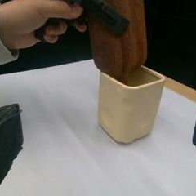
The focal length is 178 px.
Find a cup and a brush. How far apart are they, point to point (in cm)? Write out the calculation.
Cup: at (129, 106), depth ≈ 25.2 cm
Brush: at (118, 45), depth ≈ 25.3 cm
Gap in the image plane ≈ 8.8 cm
Depth gap = 25.3 − 25.2 = 0.1 cm
Straight-line distance = √(gap in the image plane² + depth gap²) = √(8.8² + 0.1²) = 8.8 cm
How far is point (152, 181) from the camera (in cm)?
24.1
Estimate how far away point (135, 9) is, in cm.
24.9
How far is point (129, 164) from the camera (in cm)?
26.4
